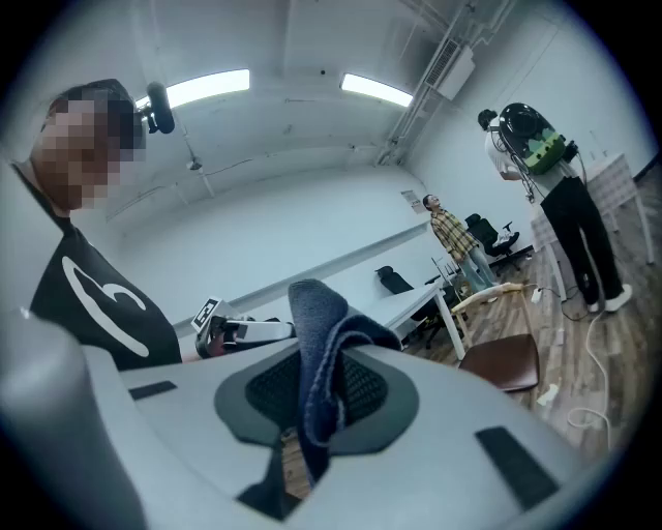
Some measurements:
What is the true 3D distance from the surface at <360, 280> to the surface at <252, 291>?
1.34 meters
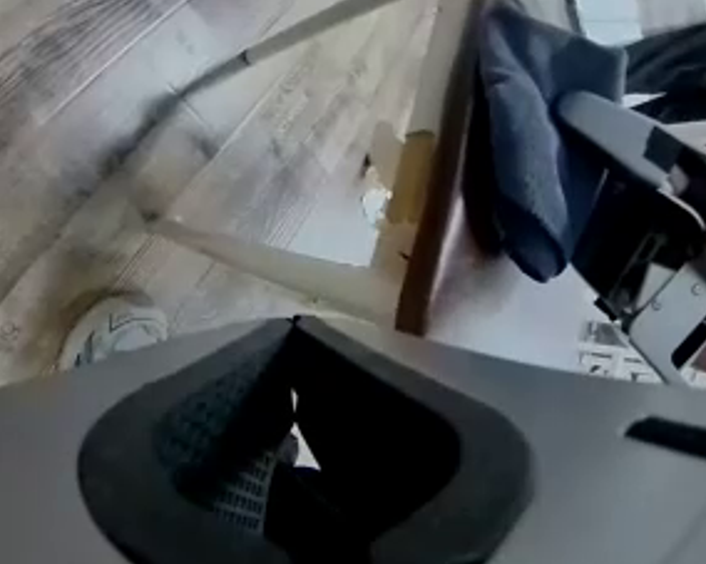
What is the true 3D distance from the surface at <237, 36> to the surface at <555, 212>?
0.53 meters
